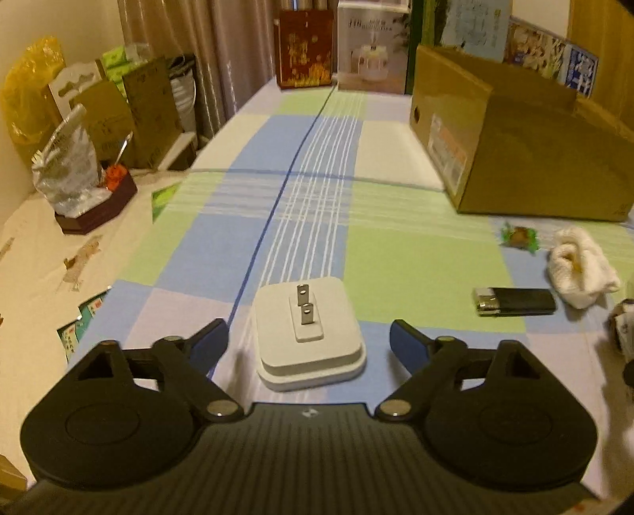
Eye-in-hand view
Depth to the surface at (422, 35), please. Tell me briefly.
40.9 centimetres, roughly.
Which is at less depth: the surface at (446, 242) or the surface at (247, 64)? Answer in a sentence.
That's the surface at (446, 242).
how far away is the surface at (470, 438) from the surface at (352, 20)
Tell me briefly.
Best guess: 58.8 centimetres.
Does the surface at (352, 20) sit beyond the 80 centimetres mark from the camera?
no
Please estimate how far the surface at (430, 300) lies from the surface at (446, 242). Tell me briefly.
~7.0 centimetres
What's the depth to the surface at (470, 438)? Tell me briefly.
4.5 centimetres, roughly.
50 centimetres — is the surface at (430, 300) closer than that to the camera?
yes
